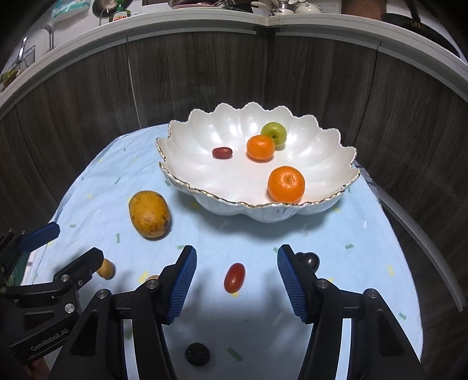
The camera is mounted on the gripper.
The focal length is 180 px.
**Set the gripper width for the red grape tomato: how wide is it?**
About 1.8 centimetres.

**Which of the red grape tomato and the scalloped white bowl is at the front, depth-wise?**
That would be the red grape tomato.

